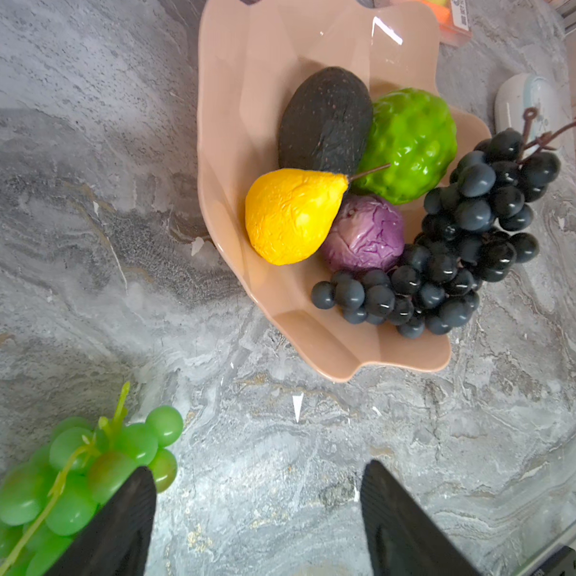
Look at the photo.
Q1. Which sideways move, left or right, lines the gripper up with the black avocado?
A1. right

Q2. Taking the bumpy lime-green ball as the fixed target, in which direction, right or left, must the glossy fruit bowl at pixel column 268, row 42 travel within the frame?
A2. right

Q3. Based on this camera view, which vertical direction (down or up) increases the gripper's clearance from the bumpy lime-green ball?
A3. down

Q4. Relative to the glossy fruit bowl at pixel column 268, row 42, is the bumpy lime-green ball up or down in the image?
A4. down

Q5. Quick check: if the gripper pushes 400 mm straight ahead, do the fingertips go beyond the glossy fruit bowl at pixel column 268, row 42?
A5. Yep.

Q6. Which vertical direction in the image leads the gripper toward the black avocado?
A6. up

